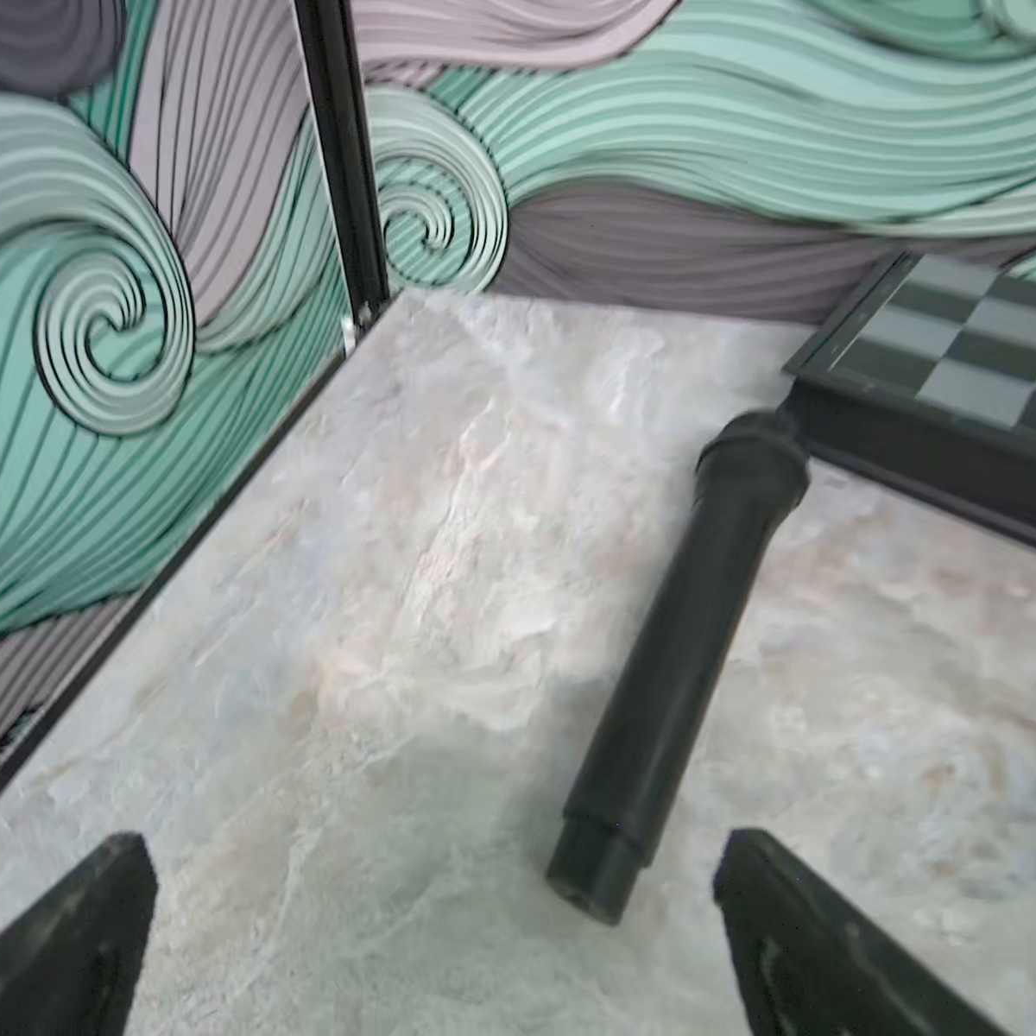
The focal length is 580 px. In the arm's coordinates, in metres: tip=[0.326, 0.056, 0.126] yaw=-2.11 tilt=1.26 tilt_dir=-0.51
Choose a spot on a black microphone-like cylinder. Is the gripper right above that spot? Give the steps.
Black microphone-like cylinder: at (682, 656)
Where the gripper would land: (470, 999)
Offset right in the image ≈ 0.086 m
Offset up in the image ≈ 0.094 m
Image right, in the arm's axes = (cos(yaw), sin(yaw)) = (cos(-2.11), sin(-2.11)) = (-0.513, -0.858)
Image up, in the arm's axes = (-sin(yaw), cos(yaw)) = (0.858, -0.513)
Move = offset right · image right + offset up · image up = 0.086 · (-0.513, -0.858) + 0.094 · (0.858, -0.513) = (0.037, -0.122) m
Target = tip + move = (0.326, 0.056) + (0.037, -0.122) = (0.363, -0.066) m
Length of the move = √(0.037² + (-0.122)²) = 0.127 m
Lined up (within 0.02 m)? 0.127 ≥ 0.02, so no
